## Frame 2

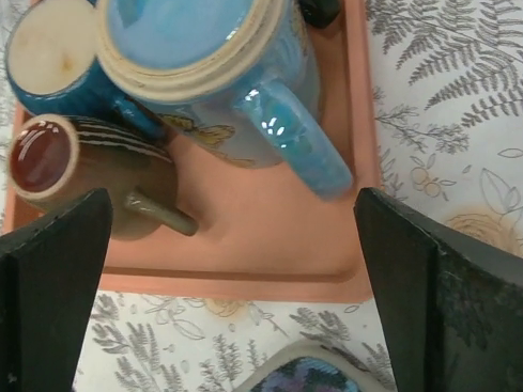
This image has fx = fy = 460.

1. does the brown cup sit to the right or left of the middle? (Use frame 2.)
left
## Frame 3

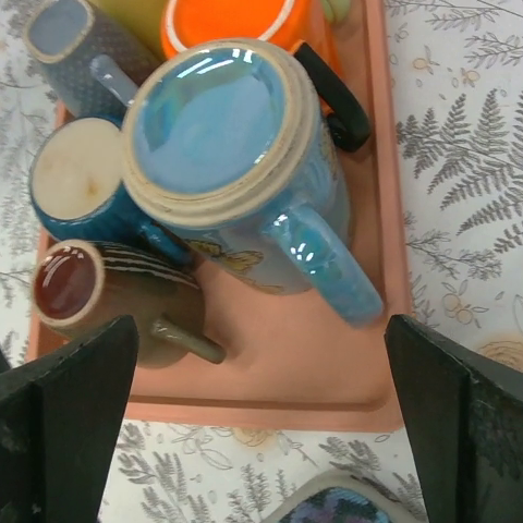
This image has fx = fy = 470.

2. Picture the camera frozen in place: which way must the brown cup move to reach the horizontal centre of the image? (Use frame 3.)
right
